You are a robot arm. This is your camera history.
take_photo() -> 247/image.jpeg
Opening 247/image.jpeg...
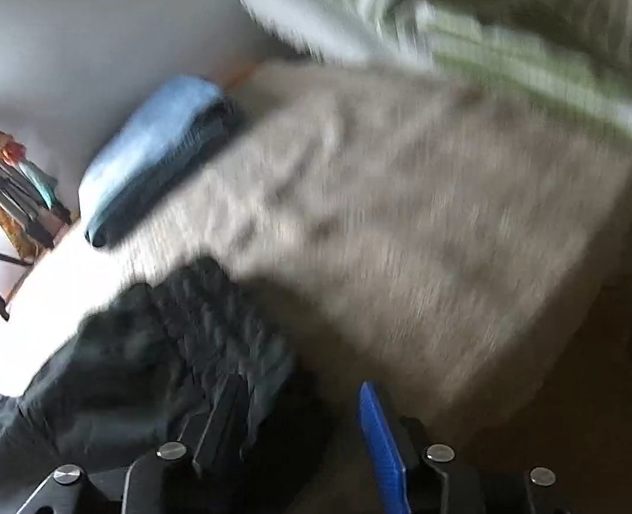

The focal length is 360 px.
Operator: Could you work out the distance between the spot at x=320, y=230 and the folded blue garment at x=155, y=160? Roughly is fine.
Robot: about 245 millimetres
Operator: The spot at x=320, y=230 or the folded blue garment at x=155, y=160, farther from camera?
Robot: the folded blue garment at x=155, y=160
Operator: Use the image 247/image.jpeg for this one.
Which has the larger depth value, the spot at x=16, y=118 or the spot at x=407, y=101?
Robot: the spot at x=16, y=118
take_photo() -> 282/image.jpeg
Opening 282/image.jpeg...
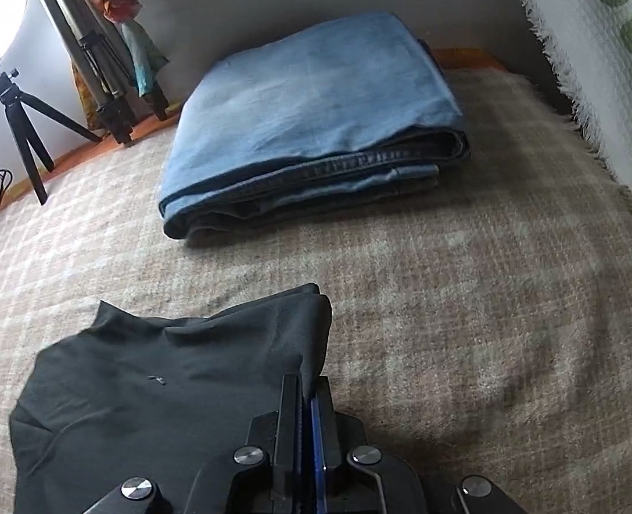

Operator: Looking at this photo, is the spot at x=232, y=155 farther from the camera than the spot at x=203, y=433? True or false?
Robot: true
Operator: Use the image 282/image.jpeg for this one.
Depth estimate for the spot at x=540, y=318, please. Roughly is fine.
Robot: about 180 millimetres
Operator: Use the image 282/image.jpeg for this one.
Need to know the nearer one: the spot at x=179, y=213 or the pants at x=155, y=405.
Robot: the pants at x=155, y=405
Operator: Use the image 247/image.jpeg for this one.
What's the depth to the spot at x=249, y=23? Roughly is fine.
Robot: about 580 millimetres
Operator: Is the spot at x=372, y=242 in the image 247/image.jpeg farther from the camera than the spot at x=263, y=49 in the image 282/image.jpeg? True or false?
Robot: false
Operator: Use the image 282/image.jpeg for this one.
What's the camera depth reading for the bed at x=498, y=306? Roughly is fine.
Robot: about 190 millimetres
